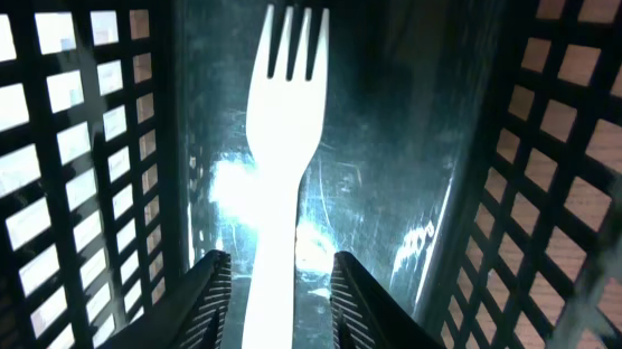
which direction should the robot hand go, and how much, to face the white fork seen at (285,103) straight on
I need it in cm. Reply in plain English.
The alignment correction needed for the white fork seen at (285,103) in the gripper frame is 0.2cm to the right and 3.5cm up.
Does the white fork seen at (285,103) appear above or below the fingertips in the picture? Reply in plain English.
The white fork seen at (285,103) appears above the fingertips in the picture.
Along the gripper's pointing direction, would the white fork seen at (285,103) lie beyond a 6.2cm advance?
no
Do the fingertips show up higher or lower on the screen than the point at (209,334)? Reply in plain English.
The fingertips are higher in the photo.
